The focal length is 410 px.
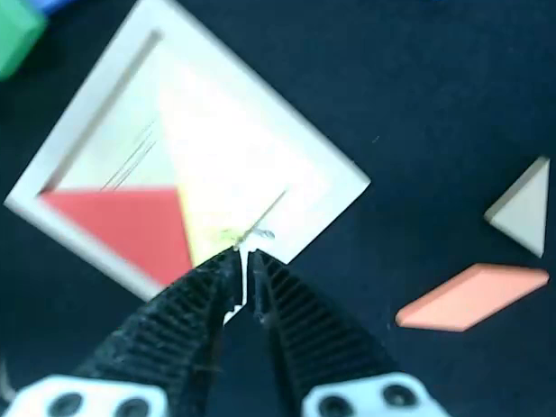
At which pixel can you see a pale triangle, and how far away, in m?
(524, 207), 0.197 m

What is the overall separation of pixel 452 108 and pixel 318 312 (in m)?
0.131

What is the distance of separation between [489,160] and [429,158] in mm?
29

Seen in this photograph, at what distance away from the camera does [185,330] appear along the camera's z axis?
9.5cm

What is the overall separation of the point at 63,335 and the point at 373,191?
190 millimetres

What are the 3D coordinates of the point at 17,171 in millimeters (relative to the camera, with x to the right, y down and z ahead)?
(-126, -18, 195)

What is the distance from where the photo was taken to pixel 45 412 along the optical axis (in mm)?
70

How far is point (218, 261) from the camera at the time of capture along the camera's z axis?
12.5cm

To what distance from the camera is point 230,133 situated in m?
0.190

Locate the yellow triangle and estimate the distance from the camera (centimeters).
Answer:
(231, 167), 19.6 centimeters

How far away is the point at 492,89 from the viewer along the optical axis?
18.5 cm

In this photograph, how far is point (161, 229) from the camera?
20.6cm

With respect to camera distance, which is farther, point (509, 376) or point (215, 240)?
point (509, 376)

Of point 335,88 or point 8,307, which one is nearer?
point 335,88

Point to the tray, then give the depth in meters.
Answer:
(72,107), 0.183 meters

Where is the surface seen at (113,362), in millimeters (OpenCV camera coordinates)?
(-34, 32, 85)

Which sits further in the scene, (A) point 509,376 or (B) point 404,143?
(A) point 509,376

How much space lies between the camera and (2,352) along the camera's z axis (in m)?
0.236

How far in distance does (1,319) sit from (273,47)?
0.209 metres

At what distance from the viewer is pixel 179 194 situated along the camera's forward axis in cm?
20.0

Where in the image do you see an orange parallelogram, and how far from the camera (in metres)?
[473,295], 0.219 metres
